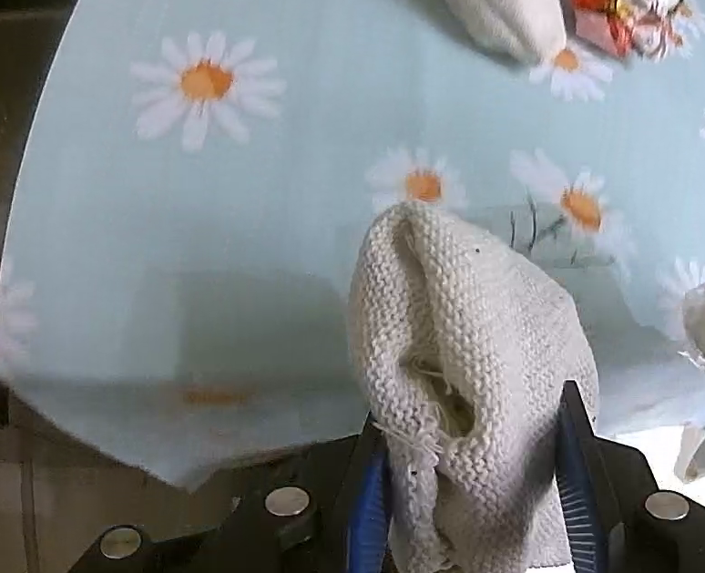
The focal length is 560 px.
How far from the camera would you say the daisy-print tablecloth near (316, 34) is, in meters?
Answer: 0.245 m
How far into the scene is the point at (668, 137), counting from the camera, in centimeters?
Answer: 26.6 cm
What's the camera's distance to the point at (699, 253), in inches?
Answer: 9.4 in
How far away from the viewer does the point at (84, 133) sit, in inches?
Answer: 8.0 in
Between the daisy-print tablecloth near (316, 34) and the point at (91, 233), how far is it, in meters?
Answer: 0.136 m
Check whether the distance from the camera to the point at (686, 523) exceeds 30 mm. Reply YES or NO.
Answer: YES
